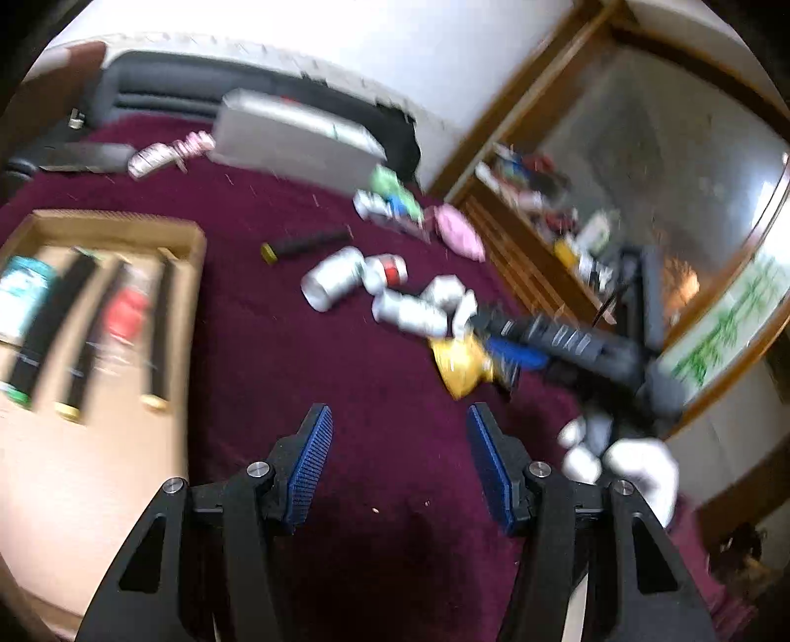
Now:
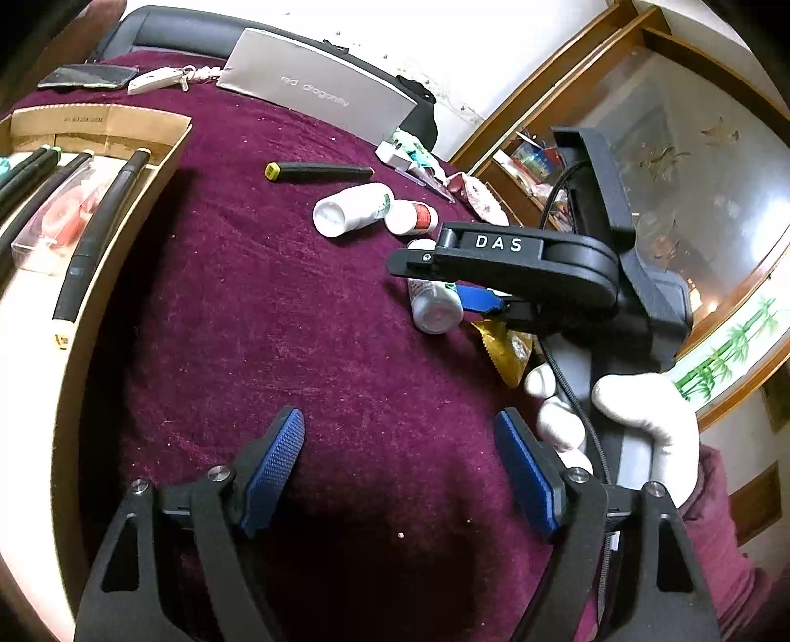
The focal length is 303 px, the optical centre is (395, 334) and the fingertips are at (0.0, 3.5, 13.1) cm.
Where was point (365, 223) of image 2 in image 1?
[344, 293]
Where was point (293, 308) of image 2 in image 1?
[300, 369]
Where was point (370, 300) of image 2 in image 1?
[355, 355]
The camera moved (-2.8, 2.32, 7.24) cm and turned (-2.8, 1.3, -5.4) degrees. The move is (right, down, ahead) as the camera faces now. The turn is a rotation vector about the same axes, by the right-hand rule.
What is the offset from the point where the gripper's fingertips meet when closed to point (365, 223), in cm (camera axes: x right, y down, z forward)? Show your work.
In image 1: (344, 293)
Lens distortion: too large to triangulate
Estimated depth ≈ 22.7 cm
Right of the camera ≈ -2.4 cm
Down from the camera ≈ -8.8 cm
Offset = (right, down, depth) - fingertips = (-2.4, -8.8, 22.7) - (0.0, 3.5, 13.1) = (-2.4, -12.3, 9.6) cm
If I closed now, would that point be between the fingertips? no
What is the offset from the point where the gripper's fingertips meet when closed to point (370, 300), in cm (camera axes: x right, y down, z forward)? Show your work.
In image 1: (355, 355)
Lens distortion: small
Corrected for the turn = (355, 355) rotated by (2.8, -1.3, 5.4) degrees = (347, 336)
Disparity in y = 336 - 300 = 36 px
Pixels from centre = 336 - 334 = 2 px
Depth = (focal length · move down - pixels from centre · move ahead) / disparity = (303 · 2.32 - 2 · 7.24) / 36 = (702.96 - 14.48) / 36 = 688.48 / 36 = 19.1 cm
Right of the camera = (x - centre x) · depth / focal length = (370 - 395) · 19.1 / 303 = -1.6 cm
Down from the camera = (y - centre y) · depth / focal length = (300 - 334) · 19.1 / 303 = -2.1 cm
Offset = (right, down, depth) - fingertips = (-1.6, -2.1, 19.1) - (0.0, 3.5, 13.1) = (-1.6, -5.6, 6.0) cm
If I closed now, would that point be between the fingertips? no
